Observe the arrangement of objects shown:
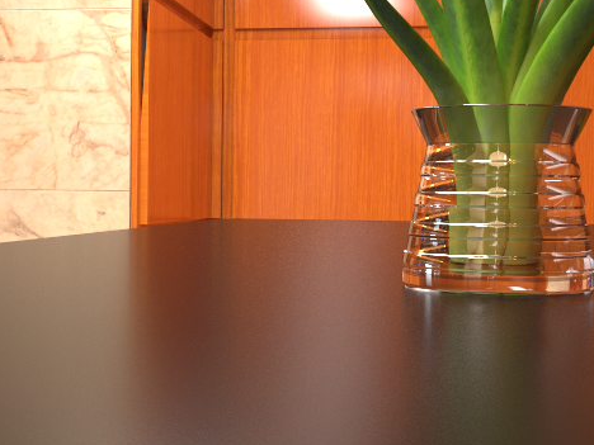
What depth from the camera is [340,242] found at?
3.95ft

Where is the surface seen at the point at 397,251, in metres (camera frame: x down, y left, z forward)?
(0.03, -0.09, 1.04)

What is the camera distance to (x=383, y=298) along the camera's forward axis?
57cm

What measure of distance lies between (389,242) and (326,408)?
95 cm

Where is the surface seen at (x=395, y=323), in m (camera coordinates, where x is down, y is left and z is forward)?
(0.04, -0.04, 0.46)

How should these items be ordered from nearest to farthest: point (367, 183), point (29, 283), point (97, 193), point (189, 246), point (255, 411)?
point (255, 411) < point (29, 283) < point (189, 246) < point (97, 193) < point (367, 183)

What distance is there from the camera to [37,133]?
3702mm

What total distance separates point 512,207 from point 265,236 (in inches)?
30.2

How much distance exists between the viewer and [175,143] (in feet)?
13.4

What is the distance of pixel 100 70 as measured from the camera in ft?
12.0

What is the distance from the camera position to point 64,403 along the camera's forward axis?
273 millimetres

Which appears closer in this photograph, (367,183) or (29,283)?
(29,283)

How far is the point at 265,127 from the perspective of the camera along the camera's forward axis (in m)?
4.74

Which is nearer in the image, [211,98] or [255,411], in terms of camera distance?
[255,411]

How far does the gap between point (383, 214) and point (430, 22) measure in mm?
4060

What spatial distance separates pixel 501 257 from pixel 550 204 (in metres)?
0.04

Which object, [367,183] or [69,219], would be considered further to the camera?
[367,183]

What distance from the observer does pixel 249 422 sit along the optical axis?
255mm

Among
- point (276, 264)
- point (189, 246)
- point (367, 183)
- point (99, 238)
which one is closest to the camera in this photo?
point (276, 264)

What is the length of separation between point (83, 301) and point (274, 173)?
166 inches

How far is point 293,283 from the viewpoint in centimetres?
65

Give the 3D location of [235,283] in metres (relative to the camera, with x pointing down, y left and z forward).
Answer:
(0.04, 0.04, 0.65)

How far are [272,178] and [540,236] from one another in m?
4.15
